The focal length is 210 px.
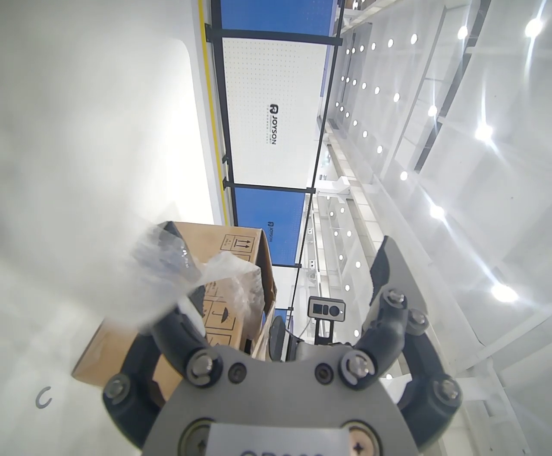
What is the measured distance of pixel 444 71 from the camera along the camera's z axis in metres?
5.113

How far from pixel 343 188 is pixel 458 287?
15.864 feet

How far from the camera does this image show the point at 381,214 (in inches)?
314.19

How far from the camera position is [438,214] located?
596.0 cm

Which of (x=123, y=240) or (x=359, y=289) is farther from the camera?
(x=359, y=289)

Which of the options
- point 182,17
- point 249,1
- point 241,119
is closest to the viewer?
point 182,17

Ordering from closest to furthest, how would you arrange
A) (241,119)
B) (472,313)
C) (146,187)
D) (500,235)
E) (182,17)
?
(146,187)
(182,17)
(241,119)
(500,235)
(472,313)

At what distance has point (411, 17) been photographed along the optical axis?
5605 mm

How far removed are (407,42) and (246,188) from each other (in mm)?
7612

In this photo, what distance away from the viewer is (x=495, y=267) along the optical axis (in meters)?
4.512

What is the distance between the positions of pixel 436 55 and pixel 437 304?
23.713 feet

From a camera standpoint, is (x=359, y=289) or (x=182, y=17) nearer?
(x=182, y=17)

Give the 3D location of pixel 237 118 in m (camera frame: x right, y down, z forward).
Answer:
(-0.466, -1.154, 2.143)

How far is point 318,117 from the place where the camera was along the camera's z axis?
2.185 meters

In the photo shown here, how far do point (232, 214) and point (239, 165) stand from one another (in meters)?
0.778

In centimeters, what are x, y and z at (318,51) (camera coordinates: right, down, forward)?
(32.0, -155.1, 174.4)

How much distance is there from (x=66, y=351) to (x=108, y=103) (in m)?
0.257

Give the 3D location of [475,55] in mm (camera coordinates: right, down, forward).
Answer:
(4579, -4087, 4239)

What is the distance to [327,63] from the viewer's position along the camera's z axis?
179.8cm

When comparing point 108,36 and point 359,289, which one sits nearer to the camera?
point 108,36

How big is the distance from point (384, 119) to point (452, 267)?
5697 millimetres

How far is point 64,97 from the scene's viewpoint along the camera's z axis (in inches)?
6.45

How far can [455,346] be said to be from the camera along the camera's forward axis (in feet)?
18.261
